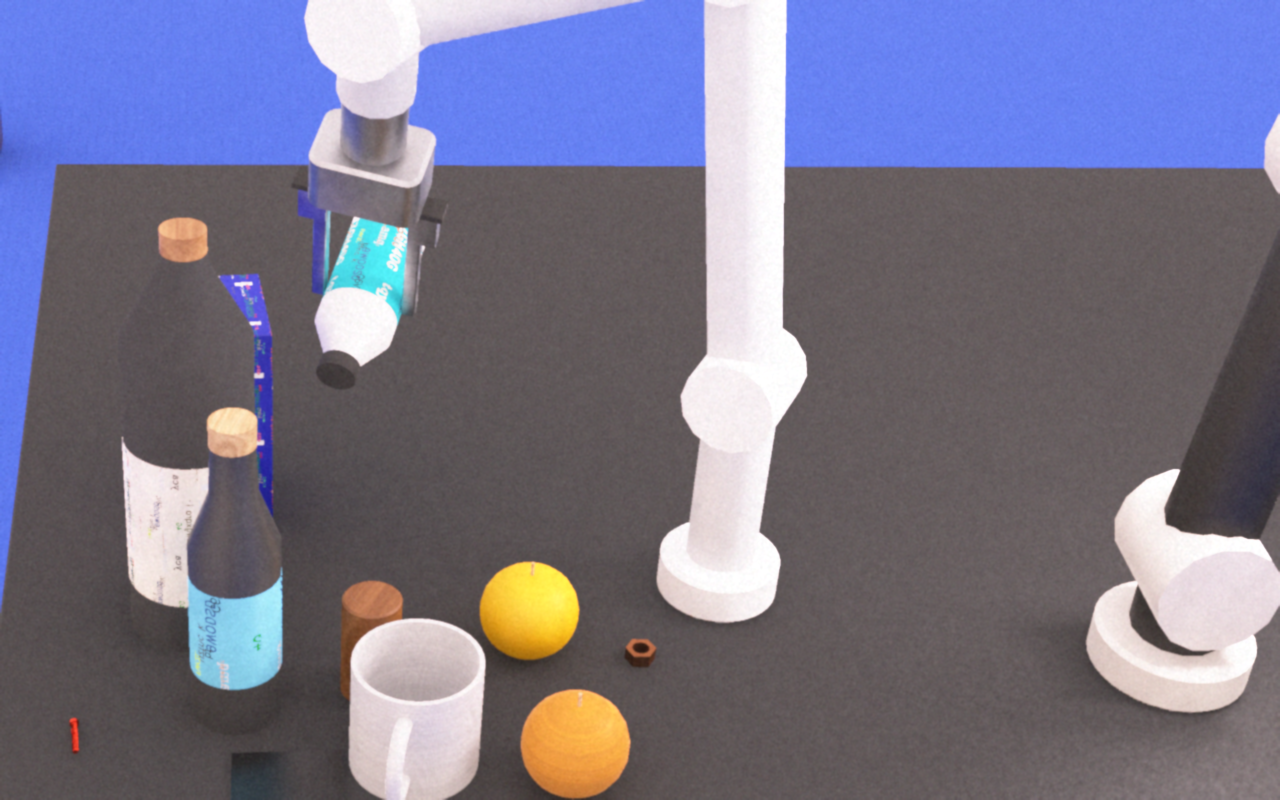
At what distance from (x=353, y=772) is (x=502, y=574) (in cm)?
18.2

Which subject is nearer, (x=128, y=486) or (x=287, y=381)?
(x=128, y=486)

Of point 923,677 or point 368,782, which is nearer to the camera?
point 368,782

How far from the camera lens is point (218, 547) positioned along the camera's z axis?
1258 mm

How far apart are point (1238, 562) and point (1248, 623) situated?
0.191 ft

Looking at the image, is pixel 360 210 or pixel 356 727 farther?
pixel 360 210

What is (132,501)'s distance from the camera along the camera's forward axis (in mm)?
1351

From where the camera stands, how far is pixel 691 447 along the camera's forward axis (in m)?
1.682

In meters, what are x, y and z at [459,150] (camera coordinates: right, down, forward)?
(-0.376, -0.520, 4.170)

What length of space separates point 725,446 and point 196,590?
14.88 inches

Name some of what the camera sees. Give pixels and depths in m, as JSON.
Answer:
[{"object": "nut", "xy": [640, 653], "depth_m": 1.430}, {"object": "bottle", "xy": [234, 588], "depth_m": 1.269}]

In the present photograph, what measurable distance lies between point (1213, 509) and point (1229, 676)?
0.446 feet

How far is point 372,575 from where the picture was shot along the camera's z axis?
1.494 m

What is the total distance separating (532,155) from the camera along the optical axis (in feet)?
13.723

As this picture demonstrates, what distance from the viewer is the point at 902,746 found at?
1.388m

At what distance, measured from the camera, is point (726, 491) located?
4.728ft

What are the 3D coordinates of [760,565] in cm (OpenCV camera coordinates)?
(9.0, 12.3, 149.2)

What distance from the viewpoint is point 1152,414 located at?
1.798 meters
